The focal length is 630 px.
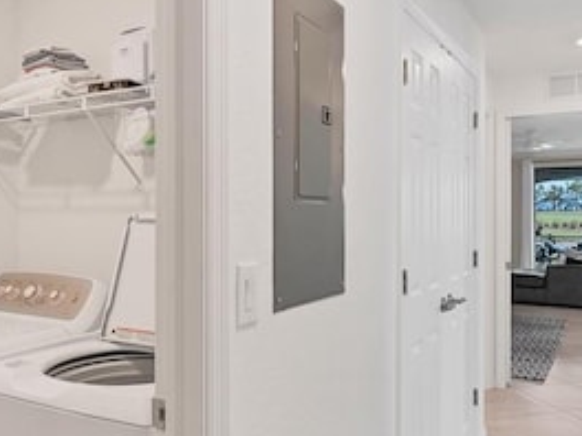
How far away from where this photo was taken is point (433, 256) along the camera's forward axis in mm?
2707

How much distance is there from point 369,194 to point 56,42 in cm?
166

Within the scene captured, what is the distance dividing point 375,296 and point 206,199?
998 mm

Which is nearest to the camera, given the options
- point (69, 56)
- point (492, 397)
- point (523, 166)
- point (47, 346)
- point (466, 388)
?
point (47, 346)

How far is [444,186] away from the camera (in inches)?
113

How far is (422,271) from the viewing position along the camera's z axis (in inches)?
101

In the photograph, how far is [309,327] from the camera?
162cm

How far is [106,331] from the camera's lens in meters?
2.18

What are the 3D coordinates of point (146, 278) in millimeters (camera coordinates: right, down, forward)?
(-513, 214, 2197)

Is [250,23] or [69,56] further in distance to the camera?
[69,56]

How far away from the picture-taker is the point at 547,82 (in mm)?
4820

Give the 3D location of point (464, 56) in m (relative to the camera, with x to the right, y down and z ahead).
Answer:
(0.89, -0.83, 3.27)

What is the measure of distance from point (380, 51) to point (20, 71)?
172 centimetres

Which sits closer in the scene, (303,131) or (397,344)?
(303,131)

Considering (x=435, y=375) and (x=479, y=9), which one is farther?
(x=479, y=9)

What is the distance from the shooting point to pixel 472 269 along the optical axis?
351 centimetres

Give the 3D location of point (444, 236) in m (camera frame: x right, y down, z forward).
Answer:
(0.69, 0.09, 2.86)

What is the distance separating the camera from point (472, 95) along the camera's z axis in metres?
3.51

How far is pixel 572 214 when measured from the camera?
41.8 feet

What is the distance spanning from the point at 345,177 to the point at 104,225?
3.97 feet

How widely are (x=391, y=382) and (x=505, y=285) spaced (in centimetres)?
327

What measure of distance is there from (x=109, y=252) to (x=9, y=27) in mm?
1189

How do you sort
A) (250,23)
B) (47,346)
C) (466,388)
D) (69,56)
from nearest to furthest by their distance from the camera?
1. (250,23)
2. (47,346)
3. (69,56)
4. (466,388)
